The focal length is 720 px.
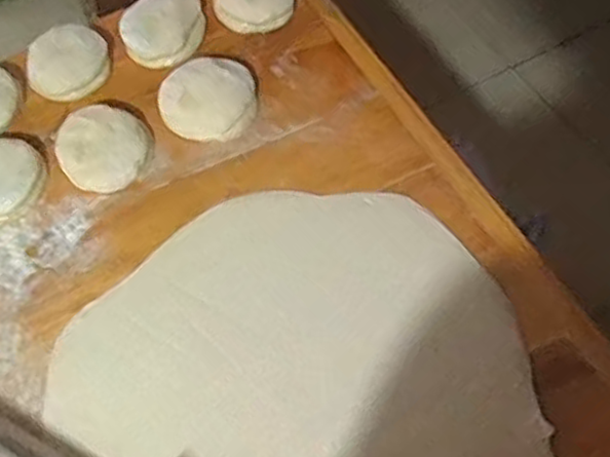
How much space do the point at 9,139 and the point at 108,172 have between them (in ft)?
0.413

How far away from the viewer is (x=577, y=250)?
184.9 cm

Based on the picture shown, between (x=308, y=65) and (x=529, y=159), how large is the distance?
1.242m

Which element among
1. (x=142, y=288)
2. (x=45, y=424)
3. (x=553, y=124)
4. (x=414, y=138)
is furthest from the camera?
(x=553, y=124)

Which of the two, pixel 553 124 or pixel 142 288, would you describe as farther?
pixel 553 124

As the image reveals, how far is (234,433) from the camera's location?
0.631 metres

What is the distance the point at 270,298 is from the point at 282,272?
0.088 ft

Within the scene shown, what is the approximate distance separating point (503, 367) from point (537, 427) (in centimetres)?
5.3

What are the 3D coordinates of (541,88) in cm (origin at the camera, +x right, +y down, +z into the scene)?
(60.9, -36.5, 190.0)

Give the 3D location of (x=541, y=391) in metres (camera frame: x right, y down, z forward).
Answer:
(0.200, 0.137, 0.650)

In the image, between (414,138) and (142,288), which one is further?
(414,138)

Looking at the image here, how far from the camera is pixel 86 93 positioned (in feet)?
2.592

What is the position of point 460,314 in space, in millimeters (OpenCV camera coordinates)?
(138, 76, 670)

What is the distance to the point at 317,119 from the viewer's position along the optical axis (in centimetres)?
76.6

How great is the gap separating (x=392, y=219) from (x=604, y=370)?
8.77 inches

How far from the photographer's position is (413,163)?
763mm

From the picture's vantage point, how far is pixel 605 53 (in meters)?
1.948

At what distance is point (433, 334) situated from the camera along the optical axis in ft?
2.169

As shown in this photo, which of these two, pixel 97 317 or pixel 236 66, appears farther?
pixel 236 66

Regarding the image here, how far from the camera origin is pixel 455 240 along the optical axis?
0.716m

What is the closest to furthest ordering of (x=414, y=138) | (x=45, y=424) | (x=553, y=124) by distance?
(x=45, y=424) < (x=414, y=138) < (x=553, y=124)

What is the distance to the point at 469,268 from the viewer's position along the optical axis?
0.698 metres

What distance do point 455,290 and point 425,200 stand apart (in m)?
0.109
